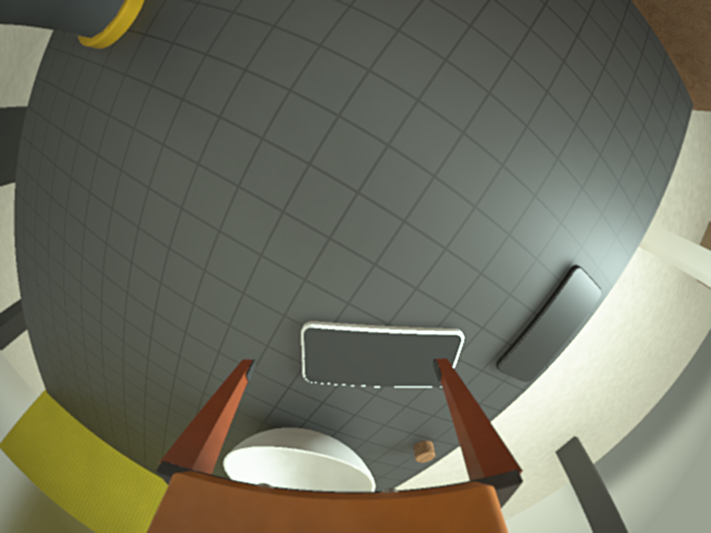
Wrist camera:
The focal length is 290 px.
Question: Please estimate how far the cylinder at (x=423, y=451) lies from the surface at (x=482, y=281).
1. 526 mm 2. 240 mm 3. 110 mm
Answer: 2.

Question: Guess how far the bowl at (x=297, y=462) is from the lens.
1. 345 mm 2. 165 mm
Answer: 1.

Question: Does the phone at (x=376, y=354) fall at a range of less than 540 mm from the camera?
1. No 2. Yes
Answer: 2.

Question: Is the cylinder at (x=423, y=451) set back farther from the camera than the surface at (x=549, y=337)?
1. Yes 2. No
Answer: 1.

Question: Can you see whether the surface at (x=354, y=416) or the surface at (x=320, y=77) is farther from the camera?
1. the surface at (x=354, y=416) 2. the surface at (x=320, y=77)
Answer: 1.

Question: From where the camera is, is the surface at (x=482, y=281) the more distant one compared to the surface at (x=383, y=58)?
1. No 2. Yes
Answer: 2.

